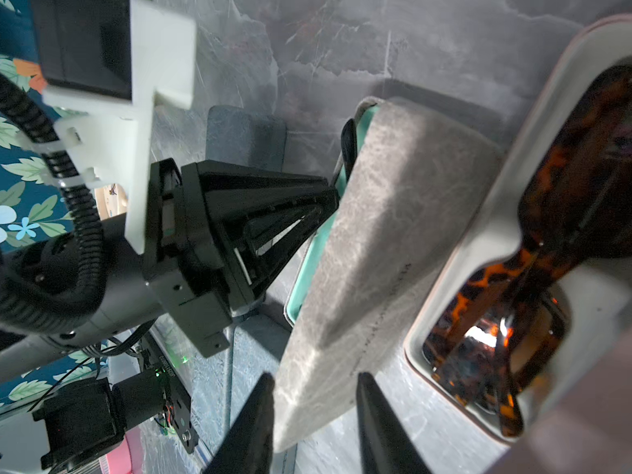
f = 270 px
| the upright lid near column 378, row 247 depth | 3.8 inches |
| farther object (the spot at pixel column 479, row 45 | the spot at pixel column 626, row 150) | the spot at pixel column 479, row 45 |
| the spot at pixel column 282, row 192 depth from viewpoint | 5.7 inches |
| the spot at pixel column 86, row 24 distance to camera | 3.0 inches |
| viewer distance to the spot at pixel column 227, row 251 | 5.0 inches |
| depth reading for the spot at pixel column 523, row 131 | 5.1 inches |
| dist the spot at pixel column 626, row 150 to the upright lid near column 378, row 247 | 3.7 inches |
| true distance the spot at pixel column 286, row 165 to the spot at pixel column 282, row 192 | 3.2 inches |
